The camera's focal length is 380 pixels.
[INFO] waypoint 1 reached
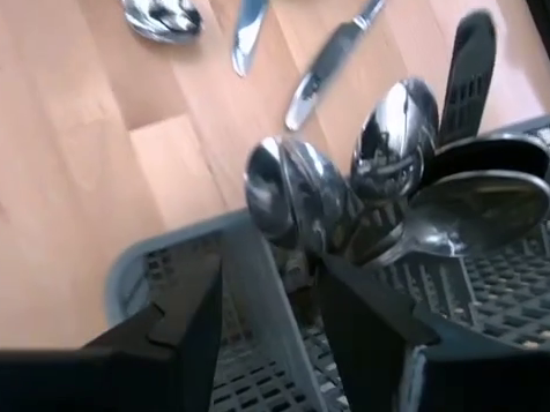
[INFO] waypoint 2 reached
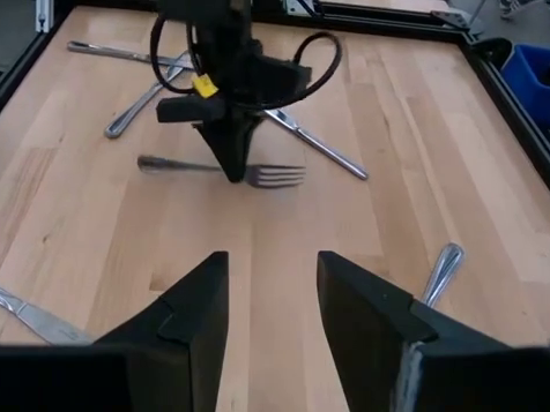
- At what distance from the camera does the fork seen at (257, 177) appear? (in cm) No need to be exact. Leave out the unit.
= 45
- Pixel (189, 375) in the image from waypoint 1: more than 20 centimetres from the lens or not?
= No.
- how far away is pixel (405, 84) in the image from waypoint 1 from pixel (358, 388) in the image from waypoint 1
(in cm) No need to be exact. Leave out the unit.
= 11
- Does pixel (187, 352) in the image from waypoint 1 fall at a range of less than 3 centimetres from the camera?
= No.
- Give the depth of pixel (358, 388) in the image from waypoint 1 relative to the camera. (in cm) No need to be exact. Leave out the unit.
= 9
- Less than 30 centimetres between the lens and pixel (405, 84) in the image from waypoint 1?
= Yes.
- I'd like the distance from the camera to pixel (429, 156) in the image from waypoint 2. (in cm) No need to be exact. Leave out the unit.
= 52
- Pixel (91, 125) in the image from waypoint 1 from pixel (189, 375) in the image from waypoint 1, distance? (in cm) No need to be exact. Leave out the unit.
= 24
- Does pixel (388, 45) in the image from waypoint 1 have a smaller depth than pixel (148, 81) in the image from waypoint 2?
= Yes.
